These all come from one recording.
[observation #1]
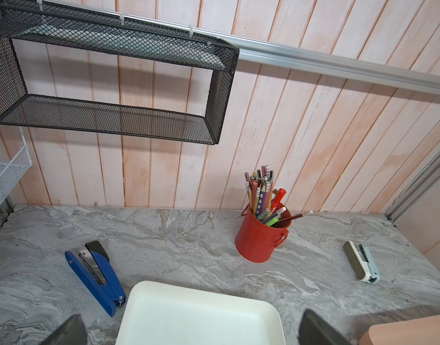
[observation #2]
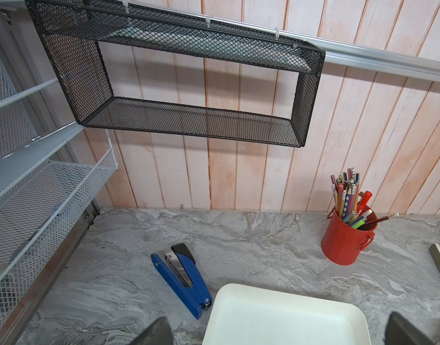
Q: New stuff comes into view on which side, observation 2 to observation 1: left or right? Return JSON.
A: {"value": "right"}
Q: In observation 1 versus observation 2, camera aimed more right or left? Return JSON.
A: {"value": "right"}
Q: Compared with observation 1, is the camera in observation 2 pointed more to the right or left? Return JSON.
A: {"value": "left"}
